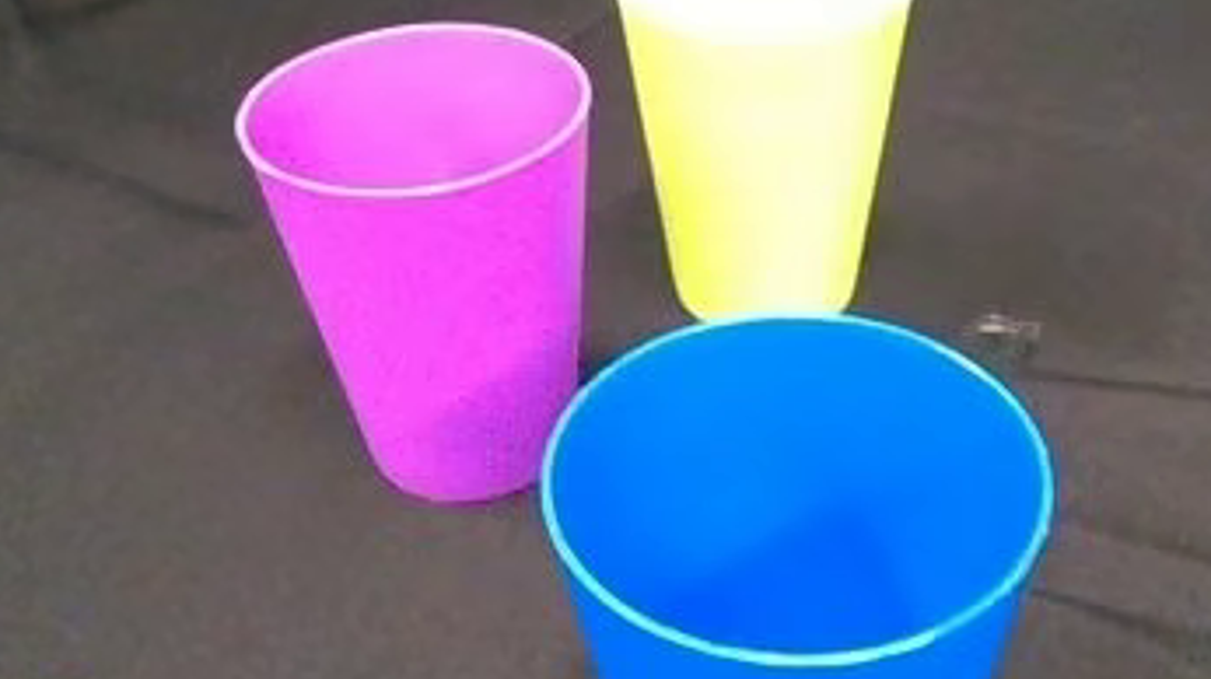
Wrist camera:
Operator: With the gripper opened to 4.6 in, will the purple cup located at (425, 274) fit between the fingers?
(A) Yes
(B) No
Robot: (A)
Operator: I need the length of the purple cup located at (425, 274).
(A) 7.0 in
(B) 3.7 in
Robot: (B)
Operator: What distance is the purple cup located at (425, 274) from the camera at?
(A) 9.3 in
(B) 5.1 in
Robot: (A)
